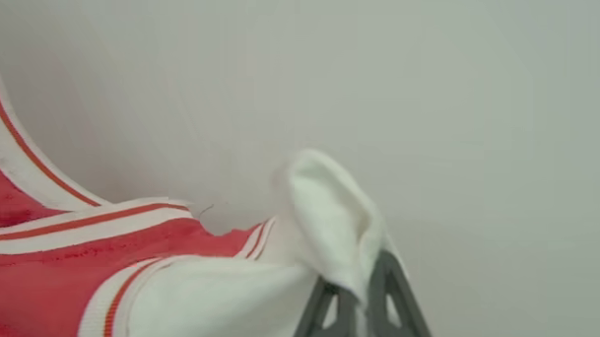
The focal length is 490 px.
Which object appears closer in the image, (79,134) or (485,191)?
(485,191)

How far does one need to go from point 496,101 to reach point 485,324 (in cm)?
13.2

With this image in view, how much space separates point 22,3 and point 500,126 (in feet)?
0.942

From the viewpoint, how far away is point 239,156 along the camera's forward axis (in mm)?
295

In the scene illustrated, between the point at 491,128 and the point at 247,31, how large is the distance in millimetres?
138

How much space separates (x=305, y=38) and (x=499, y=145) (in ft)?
0.375

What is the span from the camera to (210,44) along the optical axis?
28.2cm

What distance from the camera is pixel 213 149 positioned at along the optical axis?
0.300 meters

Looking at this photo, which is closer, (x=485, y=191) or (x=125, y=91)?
(x=485, y=191)

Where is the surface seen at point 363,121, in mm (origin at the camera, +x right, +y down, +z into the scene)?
(34, -25, 264)

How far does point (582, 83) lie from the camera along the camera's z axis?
0.725 feet

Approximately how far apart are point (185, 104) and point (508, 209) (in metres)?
0.194

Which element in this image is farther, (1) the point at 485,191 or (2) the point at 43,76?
(2) the point at 43,76

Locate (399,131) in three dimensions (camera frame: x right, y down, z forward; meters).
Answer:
(0.053, -0.020, 0.258)

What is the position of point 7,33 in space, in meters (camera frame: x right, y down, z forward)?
(-0.179, -0.082, 0.327)

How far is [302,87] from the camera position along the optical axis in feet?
0.886

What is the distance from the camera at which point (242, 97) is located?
0.284 meters

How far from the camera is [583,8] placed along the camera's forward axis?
0.697 feet

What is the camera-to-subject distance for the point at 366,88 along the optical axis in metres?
0.258

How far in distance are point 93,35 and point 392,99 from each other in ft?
0.592

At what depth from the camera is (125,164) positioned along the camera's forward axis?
1.066 feet
